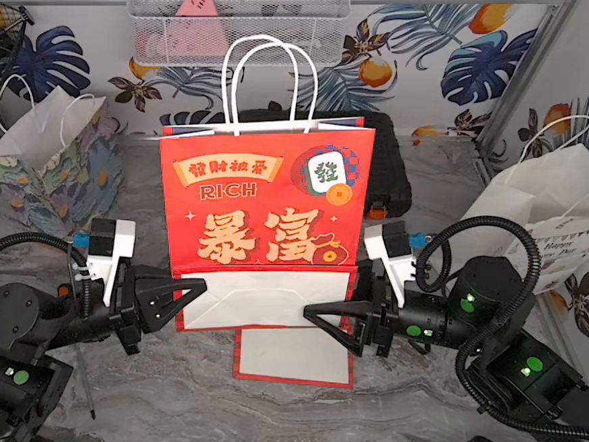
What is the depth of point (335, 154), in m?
0.493
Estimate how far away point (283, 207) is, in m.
0.533
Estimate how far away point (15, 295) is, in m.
0.497
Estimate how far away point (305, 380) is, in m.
0.877
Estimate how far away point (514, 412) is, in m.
0.519
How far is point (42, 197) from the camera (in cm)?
88.8
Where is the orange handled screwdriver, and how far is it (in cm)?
(80, 354), 90.6 cm
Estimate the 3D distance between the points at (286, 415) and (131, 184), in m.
0.595
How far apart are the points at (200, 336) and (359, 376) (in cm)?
29.0
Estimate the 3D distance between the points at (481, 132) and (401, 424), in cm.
76.4
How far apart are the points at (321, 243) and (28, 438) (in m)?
0.376
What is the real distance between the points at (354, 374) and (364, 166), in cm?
51.6
